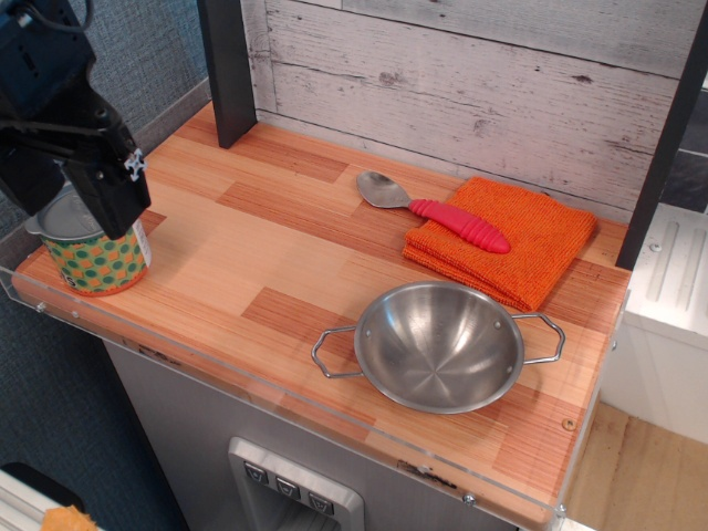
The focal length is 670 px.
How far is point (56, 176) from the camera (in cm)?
33.3
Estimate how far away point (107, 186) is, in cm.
27.6
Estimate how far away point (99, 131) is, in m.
0.26
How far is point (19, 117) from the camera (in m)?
0.26
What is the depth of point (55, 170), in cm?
33.2
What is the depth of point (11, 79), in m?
0.26
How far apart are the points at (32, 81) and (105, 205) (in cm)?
5.5
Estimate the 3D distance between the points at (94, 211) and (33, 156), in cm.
5.9
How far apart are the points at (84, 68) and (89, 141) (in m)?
0.04
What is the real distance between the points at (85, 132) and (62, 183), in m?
0.08
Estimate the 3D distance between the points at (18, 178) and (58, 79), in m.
0.07
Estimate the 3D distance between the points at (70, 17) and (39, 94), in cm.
3.4
